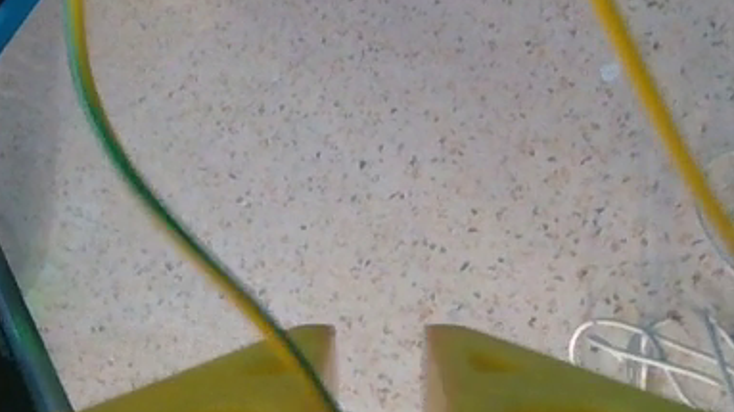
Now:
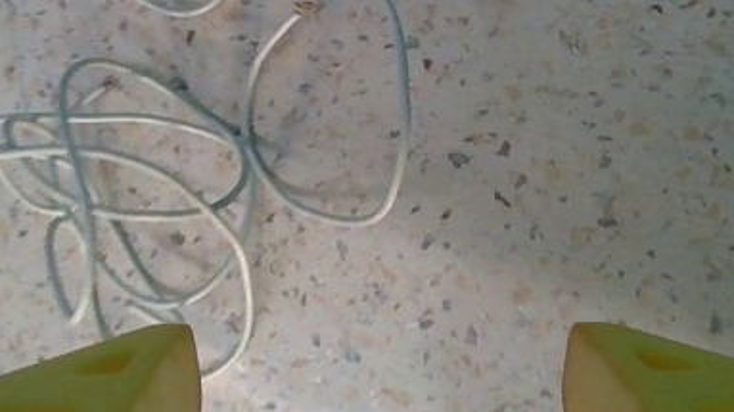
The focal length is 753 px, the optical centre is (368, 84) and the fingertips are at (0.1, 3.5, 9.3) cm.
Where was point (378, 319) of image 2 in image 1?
out of view
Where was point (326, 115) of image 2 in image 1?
out of view
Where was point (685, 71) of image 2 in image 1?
out of view
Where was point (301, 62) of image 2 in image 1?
out of view
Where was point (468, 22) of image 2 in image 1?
out of view
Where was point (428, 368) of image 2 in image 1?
out of view
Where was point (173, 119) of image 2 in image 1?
[732, 366]
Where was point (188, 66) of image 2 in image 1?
out of view
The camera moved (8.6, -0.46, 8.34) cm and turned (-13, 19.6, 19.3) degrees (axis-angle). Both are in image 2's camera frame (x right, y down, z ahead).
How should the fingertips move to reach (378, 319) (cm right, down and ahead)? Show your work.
Same point in image 1: out of view, so can't triangulate
Estimated depth ≈ 15.9 cm
Right of the camera = (x - centre x) × depth / focal length = (378 - 368) × 15.9 / 753 = 0.2 cm
Down from the camera = (y - centre y) × depth / focal length = (319 - 84) × 15.9 / 753 = 5.0 cm
Offset = (right, down, depth) - fingertips = (0.2, 5.0, 15.9) - (0.1, 3.5, 9.3) = (0.1, 1.5, 6.6) cm
If I closed now, would that point be between the fingertips? no
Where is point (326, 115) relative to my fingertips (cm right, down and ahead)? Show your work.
Same point in image 1: out of view, so can't triangulate
Estimated depth ≈ 16.7 cm
Right of the camera = (x - centre x) × depth / focal length = (326 - 368) × 16.7 / 753 = -0.9 cm
Down from the camera = (y - centre y) × depth / focal length = (115 - 84) × 16.7 / 753 = 0.7 cm
Offset = (right, down, depth) - fingertips = (-0.9, 0.7, 16.7) - (0.1, 3.5, 9.3) = (-1.0, -2.8, 7.4) cm
If I closed now, would that point be between the fingertips? no
